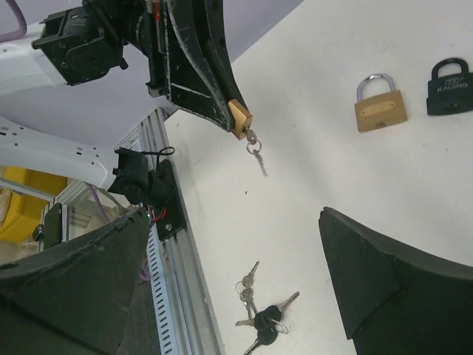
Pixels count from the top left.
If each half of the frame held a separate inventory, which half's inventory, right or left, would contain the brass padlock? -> Right
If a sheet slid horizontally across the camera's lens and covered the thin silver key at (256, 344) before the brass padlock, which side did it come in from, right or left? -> Left
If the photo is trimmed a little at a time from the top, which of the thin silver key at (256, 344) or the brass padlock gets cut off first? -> The brass padlock
